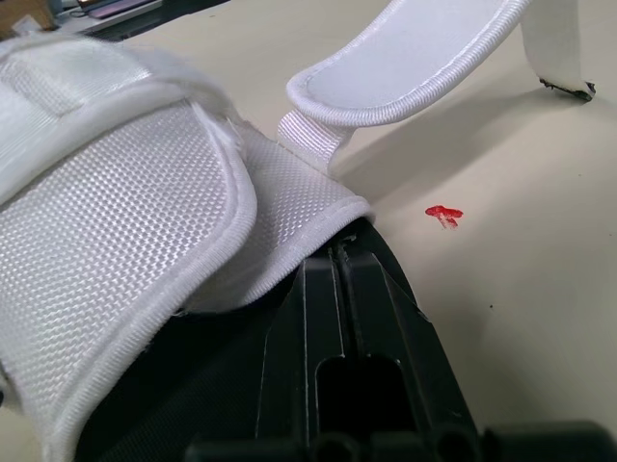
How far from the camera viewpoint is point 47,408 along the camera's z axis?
75mm

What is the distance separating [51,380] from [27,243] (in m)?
0.031

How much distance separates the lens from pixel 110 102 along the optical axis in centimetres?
9.0

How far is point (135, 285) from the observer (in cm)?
7.7

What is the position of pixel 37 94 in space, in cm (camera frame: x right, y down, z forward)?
(-6.6, -3.3, 9.0)

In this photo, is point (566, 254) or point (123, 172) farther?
point (566, 254)

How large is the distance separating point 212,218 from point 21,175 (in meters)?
0.043

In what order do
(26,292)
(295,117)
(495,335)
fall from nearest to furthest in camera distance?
(26,292)
(495,335)
(295,117)

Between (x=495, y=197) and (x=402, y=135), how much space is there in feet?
0.184

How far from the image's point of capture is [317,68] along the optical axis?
14.6cm

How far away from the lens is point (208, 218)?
84 mm

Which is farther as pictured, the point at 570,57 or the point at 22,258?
the point at 570,57

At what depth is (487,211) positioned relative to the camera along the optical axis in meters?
0.135

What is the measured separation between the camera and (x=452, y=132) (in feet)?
0.556

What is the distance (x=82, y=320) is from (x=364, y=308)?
0.188 feet

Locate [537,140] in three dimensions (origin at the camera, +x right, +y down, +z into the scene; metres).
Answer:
(0.093, -0.038, 0.155)

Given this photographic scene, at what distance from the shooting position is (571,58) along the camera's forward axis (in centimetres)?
15.1

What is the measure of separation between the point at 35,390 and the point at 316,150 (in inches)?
3.88

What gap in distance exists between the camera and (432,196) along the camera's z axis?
146mm

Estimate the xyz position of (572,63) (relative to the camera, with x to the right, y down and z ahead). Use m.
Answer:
(0.106, -0.069, 0.153)

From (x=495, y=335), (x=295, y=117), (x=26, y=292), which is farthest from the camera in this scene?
(x=295, y=117)

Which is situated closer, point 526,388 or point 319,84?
point 526,388
